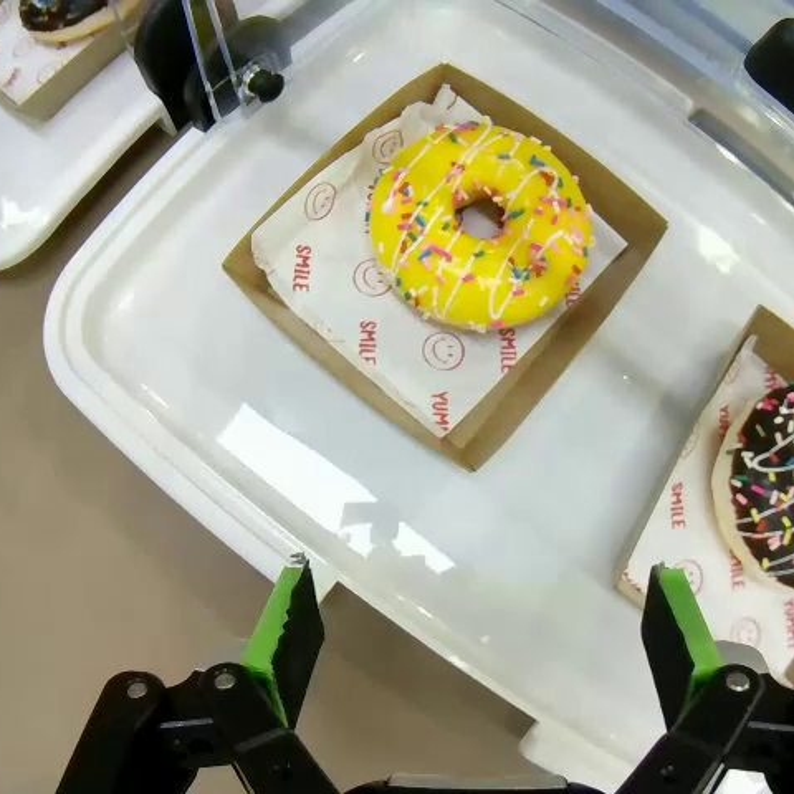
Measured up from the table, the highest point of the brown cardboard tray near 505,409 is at 3.6 cm.
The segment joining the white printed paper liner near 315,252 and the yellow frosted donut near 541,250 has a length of 10.1 cm.
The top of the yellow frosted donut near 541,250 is 4.4 cm above the table.
